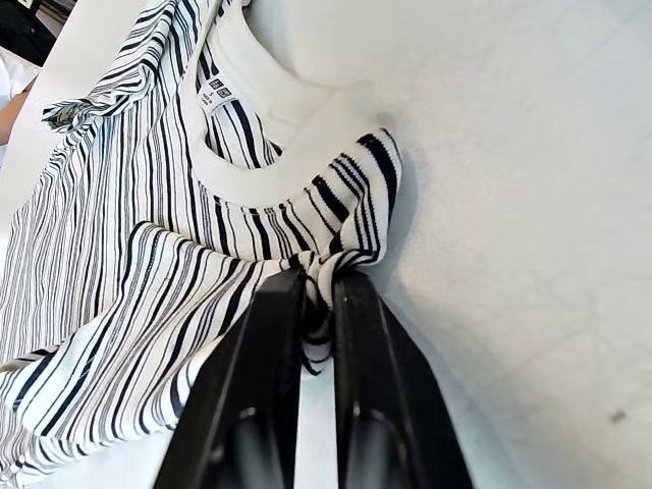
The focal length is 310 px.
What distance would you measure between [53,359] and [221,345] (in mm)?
174

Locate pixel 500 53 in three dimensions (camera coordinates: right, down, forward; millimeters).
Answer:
(52, -62, 92)

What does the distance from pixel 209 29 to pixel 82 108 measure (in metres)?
0.200

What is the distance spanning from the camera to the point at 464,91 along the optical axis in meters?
0.096

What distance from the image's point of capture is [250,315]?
0.225ft

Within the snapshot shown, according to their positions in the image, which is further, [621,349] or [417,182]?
[417,182]

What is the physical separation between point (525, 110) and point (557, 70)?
13 mm

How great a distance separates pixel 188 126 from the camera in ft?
0.588

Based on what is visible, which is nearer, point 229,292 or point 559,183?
point 559,183

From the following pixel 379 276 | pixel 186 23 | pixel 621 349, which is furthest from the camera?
pixel 186 23

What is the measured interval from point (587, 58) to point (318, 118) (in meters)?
0.082

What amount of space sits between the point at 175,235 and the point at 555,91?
166 millimetres

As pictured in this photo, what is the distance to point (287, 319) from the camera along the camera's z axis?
0.068m

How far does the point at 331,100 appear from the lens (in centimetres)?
11.8

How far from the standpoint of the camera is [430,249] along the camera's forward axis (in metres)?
0.091

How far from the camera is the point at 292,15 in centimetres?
16.2

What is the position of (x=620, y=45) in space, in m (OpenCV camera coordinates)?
(0.075, -0.055, 0.076)

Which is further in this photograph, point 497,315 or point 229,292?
point 229,292

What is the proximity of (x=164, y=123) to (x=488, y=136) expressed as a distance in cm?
19.8

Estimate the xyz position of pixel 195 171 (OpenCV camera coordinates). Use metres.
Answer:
(-0.072, -0.049, 0.168)

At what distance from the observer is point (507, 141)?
0.282 feet

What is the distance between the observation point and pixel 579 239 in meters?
0.074

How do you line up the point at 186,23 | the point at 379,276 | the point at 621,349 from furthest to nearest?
1. the point at 186,23
2. the point at 379,276
3. the point at 621,349
